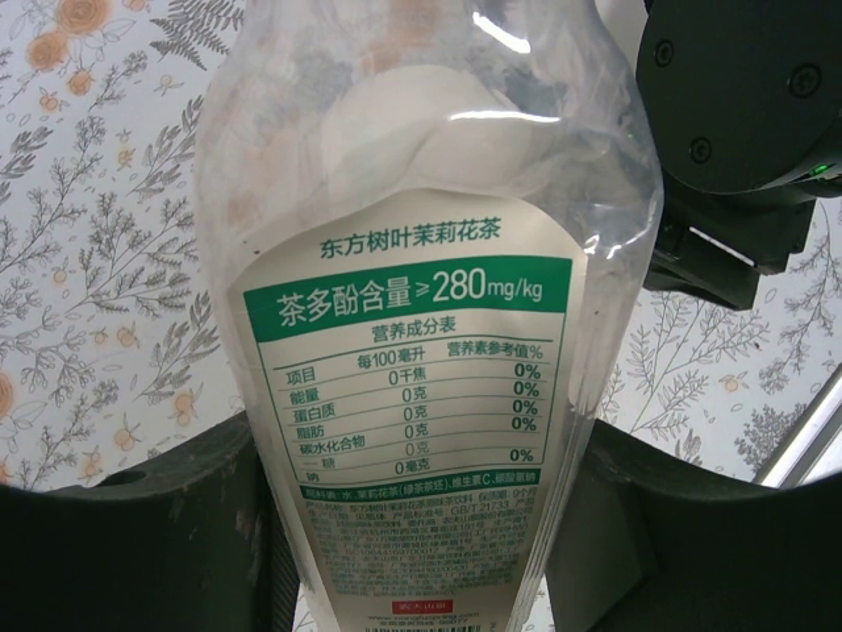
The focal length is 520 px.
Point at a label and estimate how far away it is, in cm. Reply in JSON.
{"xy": [408, 329], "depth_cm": 7.9}
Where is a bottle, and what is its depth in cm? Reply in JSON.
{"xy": [454, 282], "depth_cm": 7.8}
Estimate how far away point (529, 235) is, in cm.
7.6
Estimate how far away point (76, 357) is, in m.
0.355
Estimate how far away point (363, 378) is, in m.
0.082
